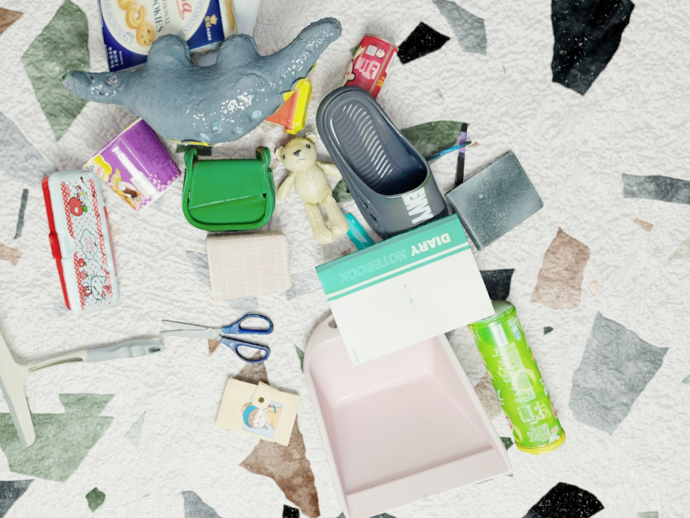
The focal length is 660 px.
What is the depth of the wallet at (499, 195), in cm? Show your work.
Endpoints: (461, 223), (528, 177)
Actual span: about 11.6 cm
Apparent span = sqrt((528 - 461)^2 + (223 - 177)^2) = 81 px
Depth = focal length * actual span / apparent span = 660 * 11.6 / 81 = 94.5 cm
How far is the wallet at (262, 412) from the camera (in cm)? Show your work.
Endpoints: (221, 400), (295, 421)
Actual span: about 11.6 cm
Apparent span = sqrt((295 - 221)^2 + (421 - 400)^2) = 77 px
Depth = focal length * actual span / apparent span = 660 * 11.6 / 77 = 99.4 cm
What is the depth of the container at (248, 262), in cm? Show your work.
Endpoints: (208, 265), (290, 265)
Actual span: about 11.6 cm
Apparent span = 290 - 208 = 82 px
Depth = focal length * actual span / apparent span = 660 * 11.6 / 82 = 93.4 cm
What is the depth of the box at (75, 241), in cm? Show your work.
Endpoints: (68, 170), (93, 310)
Actual span: about 20.0 cm
Apparent span = sqrt((93 - 68)^2 + (310 - 170)^2) = 142 px
Depth = focal length * actual span / apparent span = 660 * 20.0 / 142 = 93.0 cm
